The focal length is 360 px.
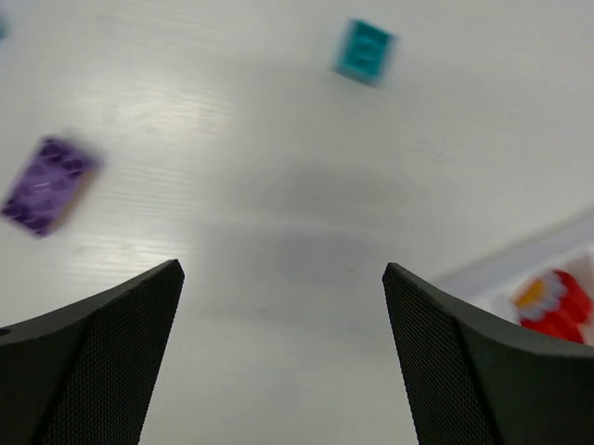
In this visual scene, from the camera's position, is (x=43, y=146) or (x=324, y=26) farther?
(x=324, y=26)

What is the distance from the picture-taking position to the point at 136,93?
244 millimetres

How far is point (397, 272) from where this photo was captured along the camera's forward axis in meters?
0.134

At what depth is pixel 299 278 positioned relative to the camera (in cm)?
28.4

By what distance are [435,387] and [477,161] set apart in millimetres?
235

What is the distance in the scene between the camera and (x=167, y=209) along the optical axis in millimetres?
262

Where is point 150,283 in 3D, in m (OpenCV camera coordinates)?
(-0.049, 0.020, 0.121)

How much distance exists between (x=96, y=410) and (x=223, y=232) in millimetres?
186

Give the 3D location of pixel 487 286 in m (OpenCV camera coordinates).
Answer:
(0.159, 0.051, 0.298)

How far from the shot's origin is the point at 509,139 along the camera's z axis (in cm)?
28.4

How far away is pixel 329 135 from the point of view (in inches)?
10.48

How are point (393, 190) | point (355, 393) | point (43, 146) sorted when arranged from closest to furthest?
point (43, 146), point (393, 190), point (355, 393)

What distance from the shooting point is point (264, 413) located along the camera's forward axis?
304 millimetres

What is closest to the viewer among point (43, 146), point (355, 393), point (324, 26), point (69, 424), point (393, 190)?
point (69, 424)

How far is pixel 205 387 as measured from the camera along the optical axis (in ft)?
0.960

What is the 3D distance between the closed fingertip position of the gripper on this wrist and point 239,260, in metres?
0.132

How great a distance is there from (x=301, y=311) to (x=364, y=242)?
0.075 meters

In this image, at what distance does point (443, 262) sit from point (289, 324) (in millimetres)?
136

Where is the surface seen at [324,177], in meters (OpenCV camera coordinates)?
(0.021, -0.035, 0.272)

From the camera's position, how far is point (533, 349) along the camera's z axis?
0.212 feet

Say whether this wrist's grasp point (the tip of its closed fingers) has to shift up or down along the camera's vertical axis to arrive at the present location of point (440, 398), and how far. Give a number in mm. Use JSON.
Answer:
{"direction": "down", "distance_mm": 27}

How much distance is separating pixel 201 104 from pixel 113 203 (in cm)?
9.4

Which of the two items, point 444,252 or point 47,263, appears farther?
point 444,252

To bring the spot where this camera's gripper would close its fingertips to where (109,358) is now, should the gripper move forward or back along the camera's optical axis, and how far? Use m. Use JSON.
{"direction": "back", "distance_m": 0.055}

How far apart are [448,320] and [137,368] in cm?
9.2

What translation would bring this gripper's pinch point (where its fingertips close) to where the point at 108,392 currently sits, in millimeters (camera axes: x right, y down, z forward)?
(-43, 26, -55)

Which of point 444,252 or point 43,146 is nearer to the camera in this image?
point 43,146
